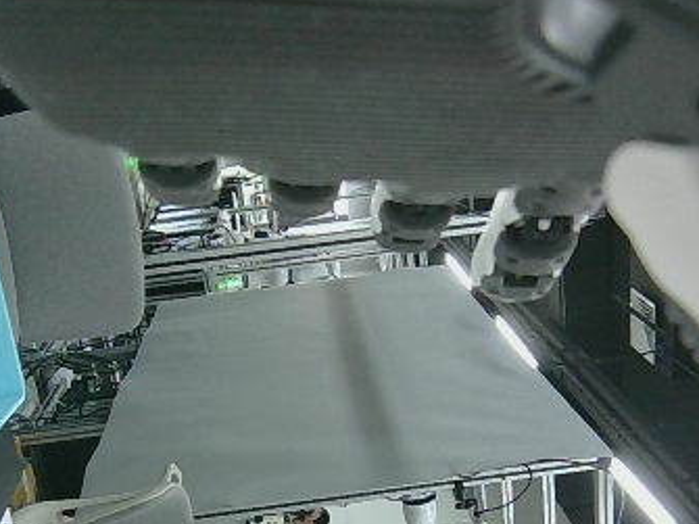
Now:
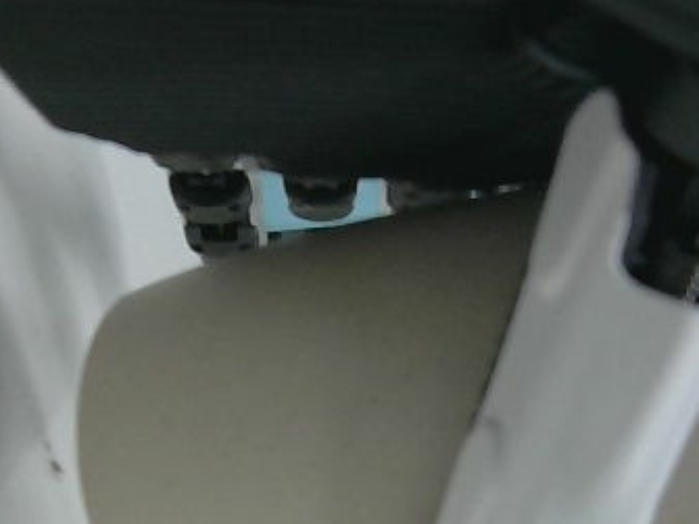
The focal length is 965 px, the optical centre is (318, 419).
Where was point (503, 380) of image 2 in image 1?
out of view
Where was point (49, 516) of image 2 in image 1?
out of view
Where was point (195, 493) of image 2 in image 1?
out of view
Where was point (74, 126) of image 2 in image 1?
on the gripper
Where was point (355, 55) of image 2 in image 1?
on the gripper
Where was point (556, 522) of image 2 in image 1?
out of view
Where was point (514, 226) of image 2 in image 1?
out of view
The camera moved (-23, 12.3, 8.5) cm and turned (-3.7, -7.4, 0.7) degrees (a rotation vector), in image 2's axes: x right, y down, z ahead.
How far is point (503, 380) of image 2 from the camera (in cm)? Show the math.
Same point in image 1: out of view, so can't triangulate
Depth: about 9.3 cm
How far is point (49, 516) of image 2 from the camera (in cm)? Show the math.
Same point in image 1: out of view, so can't triangulate
Depth: about 22.1 cm
